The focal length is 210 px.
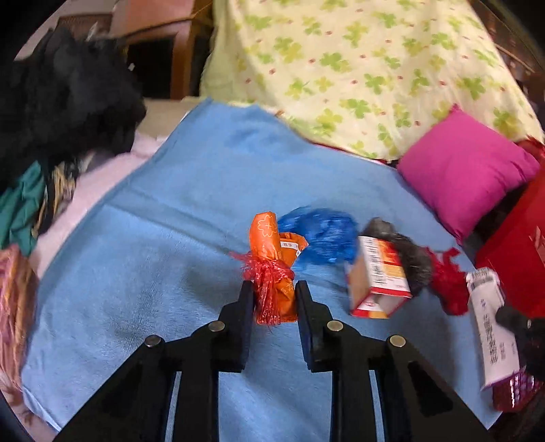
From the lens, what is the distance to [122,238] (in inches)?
8.71

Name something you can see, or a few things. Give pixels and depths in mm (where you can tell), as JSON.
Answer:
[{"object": "clover-print quilt", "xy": [358, 68], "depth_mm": 617}, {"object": "blue blanket", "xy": [153, 238], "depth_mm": 232}, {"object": "open red-and-white carton", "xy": [378, 275], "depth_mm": 181}, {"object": "orange wrapper", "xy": [273, 245], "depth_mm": 123}, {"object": "blue plastic bag", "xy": [324, 238], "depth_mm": 213}, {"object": "red box", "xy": [511, 252]}]

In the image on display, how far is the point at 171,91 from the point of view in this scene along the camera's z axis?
637mm

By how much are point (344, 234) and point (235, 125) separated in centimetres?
41.2

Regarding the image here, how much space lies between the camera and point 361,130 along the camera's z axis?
2.245ft

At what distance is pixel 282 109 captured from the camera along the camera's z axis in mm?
658

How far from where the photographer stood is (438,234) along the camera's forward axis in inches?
13.94

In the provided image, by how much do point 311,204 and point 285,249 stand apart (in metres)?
0.218

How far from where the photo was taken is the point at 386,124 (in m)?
0.690

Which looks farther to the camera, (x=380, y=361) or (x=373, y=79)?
(x=373, y=79)

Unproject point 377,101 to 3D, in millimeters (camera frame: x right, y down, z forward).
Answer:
(446, -561, 671)

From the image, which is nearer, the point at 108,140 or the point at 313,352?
the point at 313,352

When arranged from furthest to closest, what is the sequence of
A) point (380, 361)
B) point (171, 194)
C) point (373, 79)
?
point (373, 79) → point (171, 194) → point (380, 361)

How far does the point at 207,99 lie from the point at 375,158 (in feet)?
2.054

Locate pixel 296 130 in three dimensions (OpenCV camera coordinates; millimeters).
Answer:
(80, -333, 617)

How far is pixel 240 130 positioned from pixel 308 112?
0.330 metres

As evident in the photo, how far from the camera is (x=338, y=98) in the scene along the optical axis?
68.3 cm

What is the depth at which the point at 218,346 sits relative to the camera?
0.232 feet
